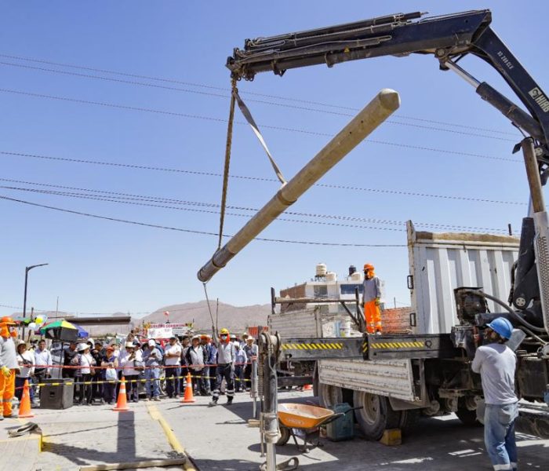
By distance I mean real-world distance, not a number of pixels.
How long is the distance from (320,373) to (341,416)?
1.76 metres

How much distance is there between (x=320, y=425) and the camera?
6.75 m

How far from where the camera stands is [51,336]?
1509 centimetres

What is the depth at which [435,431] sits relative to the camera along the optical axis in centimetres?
837

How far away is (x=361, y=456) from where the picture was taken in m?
6.84

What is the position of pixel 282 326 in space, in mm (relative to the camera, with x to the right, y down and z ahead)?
(192, 2116, 12016)

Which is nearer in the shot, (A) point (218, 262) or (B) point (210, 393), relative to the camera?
(A) point (218, 262)

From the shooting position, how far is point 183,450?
24.4 feet

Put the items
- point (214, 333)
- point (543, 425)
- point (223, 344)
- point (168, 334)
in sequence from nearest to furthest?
1. point (543, 425)
2. point (214, 333)
3. point (223, 344)
4. point (168, 334)

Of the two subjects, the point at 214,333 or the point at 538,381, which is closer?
the point at 538,381

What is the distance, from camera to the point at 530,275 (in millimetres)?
6160

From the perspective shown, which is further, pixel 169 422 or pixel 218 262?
pixel 169 422

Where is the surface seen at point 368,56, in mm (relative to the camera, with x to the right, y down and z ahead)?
(1312, -2498, 7203)

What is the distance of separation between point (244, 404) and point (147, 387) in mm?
3395

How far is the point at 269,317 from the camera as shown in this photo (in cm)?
1323

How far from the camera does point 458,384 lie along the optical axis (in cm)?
669

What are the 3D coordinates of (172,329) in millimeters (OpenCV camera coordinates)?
(-7367, 6746, 37031)

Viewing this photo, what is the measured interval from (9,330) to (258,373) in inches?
303

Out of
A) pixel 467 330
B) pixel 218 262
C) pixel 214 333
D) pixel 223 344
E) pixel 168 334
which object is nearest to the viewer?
pixel 467 330

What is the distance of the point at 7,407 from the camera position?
35.2 feet

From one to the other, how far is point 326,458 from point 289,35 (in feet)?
18.9

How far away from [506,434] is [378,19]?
217 inches

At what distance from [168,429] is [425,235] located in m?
5.51
